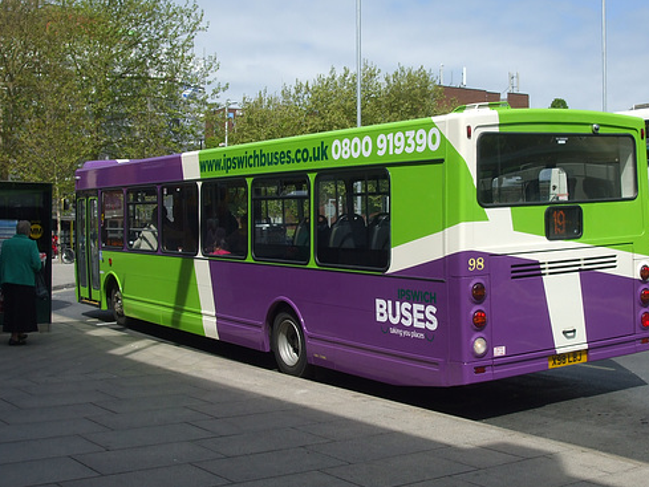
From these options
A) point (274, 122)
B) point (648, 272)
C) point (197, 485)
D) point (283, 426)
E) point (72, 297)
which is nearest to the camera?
point (197, 485)

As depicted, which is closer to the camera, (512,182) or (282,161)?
(512,182)

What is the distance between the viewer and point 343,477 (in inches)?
217

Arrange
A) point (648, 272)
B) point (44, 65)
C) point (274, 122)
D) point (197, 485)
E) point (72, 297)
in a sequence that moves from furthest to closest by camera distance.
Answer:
1. point (274, 122)
2. point (44, 65)
3. point (72, 297)
4. point (648, 272)
5. point (197, 485)

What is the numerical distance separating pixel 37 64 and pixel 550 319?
26102mm

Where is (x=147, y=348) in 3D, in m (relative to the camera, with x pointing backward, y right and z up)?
(-11.94, -2.62, -1.55)

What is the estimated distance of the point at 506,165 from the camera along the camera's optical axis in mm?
7447

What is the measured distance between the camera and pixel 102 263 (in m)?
15.4

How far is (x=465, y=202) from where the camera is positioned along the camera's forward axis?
7164mm

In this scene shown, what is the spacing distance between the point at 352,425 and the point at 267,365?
4.33 metres

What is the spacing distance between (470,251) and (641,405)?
278 cm

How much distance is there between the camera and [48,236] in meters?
13.6

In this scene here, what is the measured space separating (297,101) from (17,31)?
57.8 ft

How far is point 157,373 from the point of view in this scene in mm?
9744

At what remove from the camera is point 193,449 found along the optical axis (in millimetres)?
6266

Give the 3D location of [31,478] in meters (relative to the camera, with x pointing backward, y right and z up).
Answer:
(-5.52, -1.99, -1.60)

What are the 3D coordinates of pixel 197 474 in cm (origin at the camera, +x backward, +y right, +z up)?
(-560, -88, -161)

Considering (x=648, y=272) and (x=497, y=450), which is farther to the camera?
(x=648, y=272)

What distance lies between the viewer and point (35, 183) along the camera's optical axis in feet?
44.6

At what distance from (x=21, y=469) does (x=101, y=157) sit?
1202 inches

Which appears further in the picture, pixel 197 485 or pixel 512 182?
pixel 512 182

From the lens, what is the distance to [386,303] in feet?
26.4

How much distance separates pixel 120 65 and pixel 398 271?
26.9m
